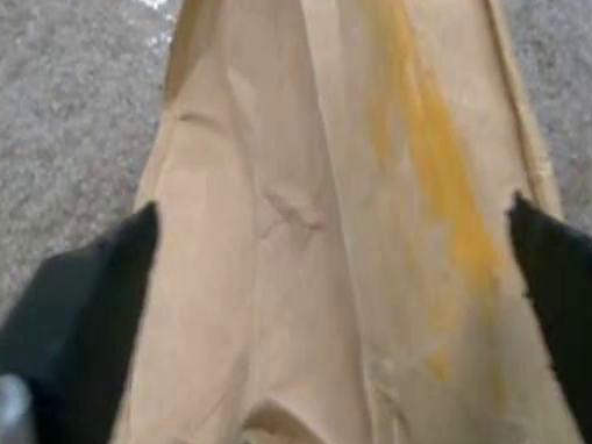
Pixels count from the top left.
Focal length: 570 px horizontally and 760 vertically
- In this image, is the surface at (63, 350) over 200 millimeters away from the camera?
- no
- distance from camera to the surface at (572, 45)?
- Roughly 227 millimeters.
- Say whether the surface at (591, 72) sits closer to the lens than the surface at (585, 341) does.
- no
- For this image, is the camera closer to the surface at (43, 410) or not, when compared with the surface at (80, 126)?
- yes
